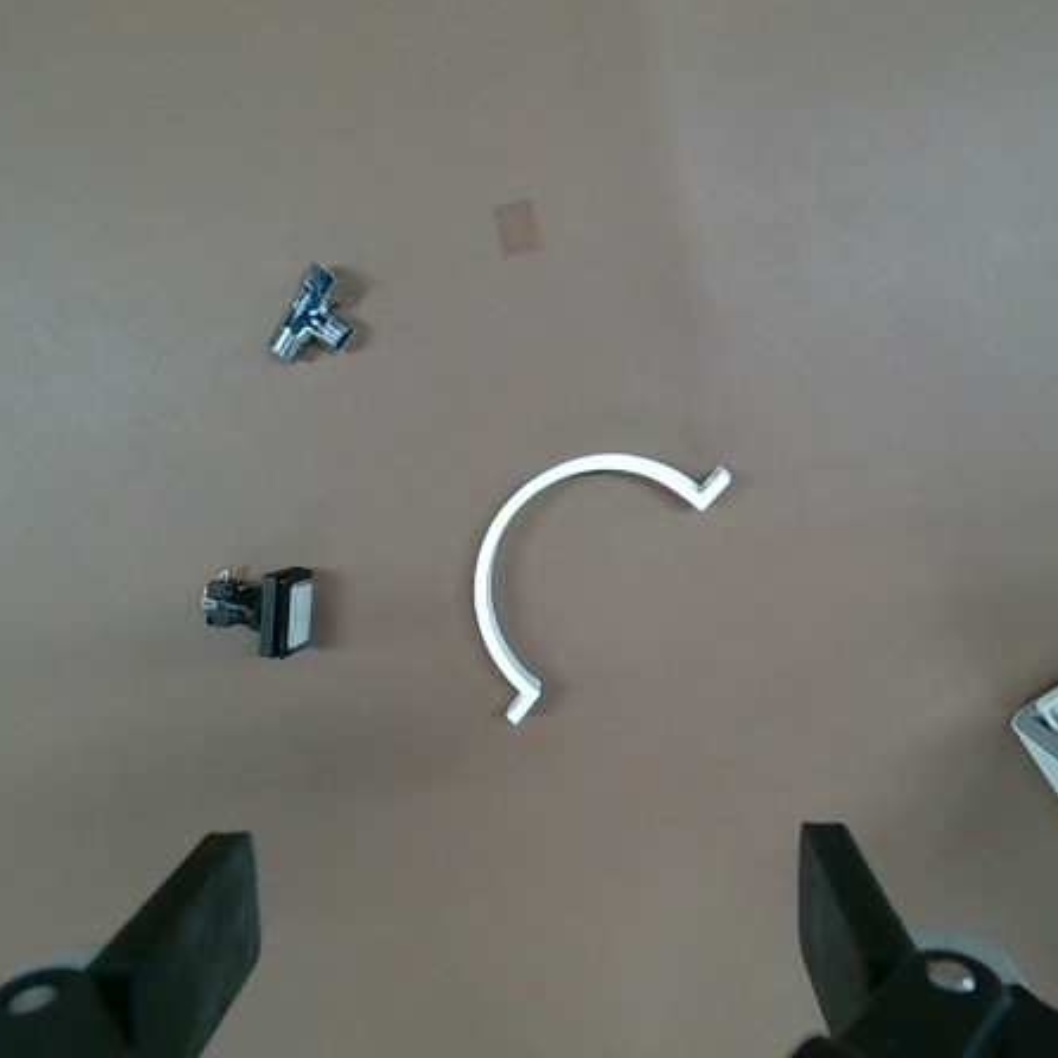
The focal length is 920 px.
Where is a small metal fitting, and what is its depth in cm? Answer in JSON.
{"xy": [311, 316], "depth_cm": 53.8}
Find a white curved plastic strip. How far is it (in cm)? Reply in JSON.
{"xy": [703, 494], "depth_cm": 54.3}
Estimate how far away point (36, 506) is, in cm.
56.4
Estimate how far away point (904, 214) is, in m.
0.54
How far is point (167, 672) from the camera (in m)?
0.57
